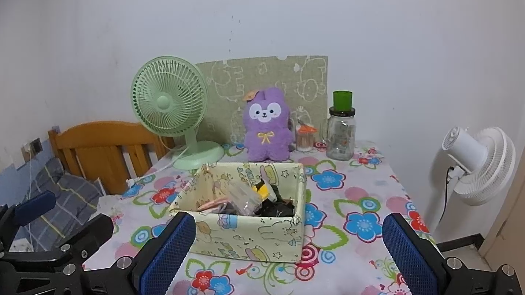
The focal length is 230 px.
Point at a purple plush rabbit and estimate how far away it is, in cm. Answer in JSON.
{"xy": [268, 136], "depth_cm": 61.6}
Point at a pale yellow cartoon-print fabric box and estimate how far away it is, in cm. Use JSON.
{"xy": [238, 237], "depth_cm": 29.5}
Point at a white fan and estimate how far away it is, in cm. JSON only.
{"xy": [470, 151], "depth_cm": 54.5}
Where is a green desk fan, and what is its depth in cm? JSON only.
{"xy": [169, 88], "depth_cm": 47.6}
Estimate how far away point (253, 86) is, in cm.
69.3
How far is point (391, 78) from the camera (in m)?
0.657
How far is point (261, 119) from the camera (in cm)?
62.4
